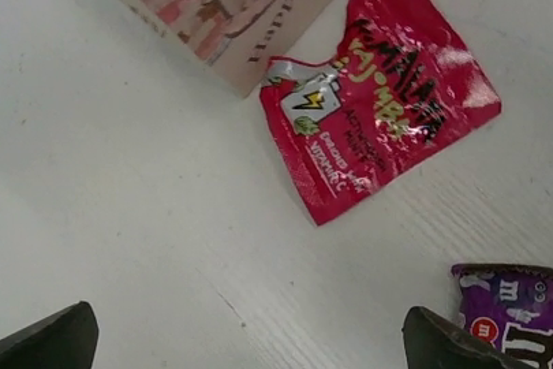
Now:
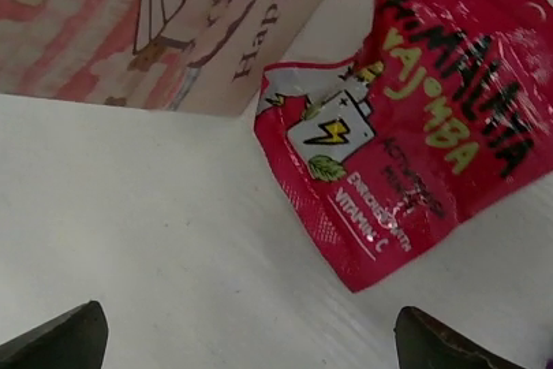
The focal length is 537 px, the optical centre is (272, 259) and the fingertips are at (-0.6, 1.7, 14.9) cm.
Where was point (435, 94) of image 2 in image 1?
[382, 83]
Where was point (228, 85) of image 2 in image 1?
[244, 65]
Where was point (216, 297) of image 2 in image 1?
[212, 233]
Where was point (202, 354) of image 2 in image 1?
[195, 280]
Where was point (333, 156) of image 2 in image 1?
[312, 117]
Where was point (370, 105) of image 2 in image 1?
[339, 84]
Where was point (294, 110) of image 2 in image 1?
[287, 87]
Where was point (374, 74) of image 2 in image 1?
[343, 64]
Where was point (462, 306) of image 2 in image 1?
[396, 235]
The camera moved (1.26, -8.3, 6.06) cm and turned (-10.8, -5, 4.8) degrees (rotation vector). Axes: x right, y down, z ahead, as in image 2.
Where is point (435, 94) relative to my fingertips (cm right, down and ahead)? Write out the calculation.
In image 1: (382, 83)
Lens distortion: small
Corrected for the turn = (382, 83) rotated by (10.8, 5, -4.8) degrees = (423, -56)
Shift in y = -56 - 94 = -150 px
Pixels from centre = -56 - 259 = -315 px
Depth = (focal length · move down - pixels from centre · move ahead) / shift = (537 · (-8.3) - (-315) · 6.06) / (-150) = (-4457.1 - (-1908.9)) / (-150) = -2548.2 / (-150) = 17.0 cm
Right of the camera = (x - centre x) · depth / focal length = (435 - 272) · 17.0 / 537 = 5.2 cm
Down from the camera = (y - centre y) · depth / focal length = (94 - 259) · 17.0 / 537 = -5.2 cm
Offset = (right, down, depth) - fingertips = (5.2, -5.2, 17.0) - (-0.6, 1.7, 14.9) = (5.8, -6.9, 2.1) cm
If I closed now, would that point be between the fingertips? no
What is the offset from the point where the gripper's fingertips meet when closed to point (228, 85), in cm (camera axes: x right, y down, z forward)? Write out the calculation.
In image 1: (244, 65)
Lens distortion: small
Corrected for the turn = (244, 65) rotated by (10.8, 5, -4.8) degrees = (268, -57)
Shift in y = -57 - 85 = -142 px
Pixels from centre = -57 - 259 = -316 px
Depth = (focal length · move down - pixels from centre · move ahead) / shift = (537 · (-8.3) - (-316) · 6.06) / (-142) = (-4457.1 - (-1914.96)) / (-142) = -2542.14 / (-142) = 17.9 cm
Right of the camera = (x - centre x) · depth / focal length = (228 - 272) · 17.9 / 537 = -1.5 cm
Down from the camera = (y - centre y) · depth / focal length = (85 - 259) · 17.9 / 537 = -5.8 cm
Offset = (right, down, depth) - fingertips = (-1.5, -5.8, 17.9) - (-0.6, 1.7, 14.9) = (-0.9, -7.5, 3.0) cm
If I closed now, would that point be between the fingertips? no
